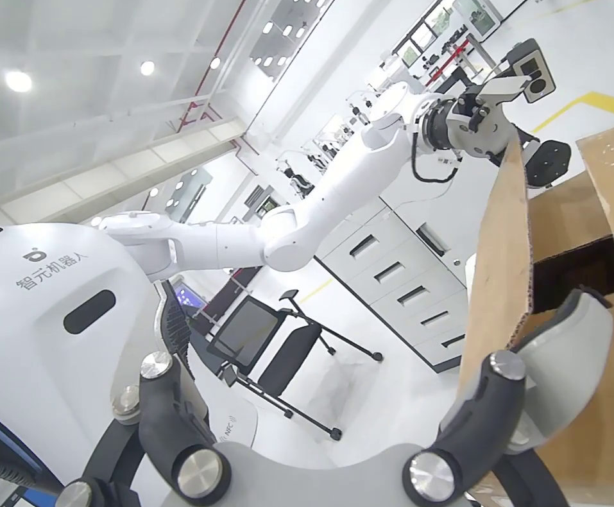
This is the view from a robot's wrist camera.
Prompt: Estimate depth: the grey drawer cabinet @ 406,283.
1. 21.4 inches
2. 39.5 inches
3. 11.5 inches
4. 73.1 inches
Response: 2

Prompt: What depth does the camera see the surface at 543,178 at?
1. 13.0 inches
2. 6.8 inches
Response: 1

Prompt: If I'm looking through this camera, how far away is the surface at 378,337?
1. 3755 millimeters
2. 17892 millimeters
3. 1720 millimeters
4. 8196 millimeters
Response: 3

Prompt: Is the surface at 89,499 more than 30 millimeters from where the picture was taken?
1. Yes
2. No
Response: 1

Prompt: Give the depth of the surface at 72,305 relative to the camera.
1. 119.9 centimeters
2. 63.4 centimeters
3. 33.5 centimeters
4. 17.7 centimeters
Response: 3

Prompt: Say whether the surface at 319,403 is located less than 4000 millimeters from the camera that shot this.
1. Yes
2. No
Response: 1

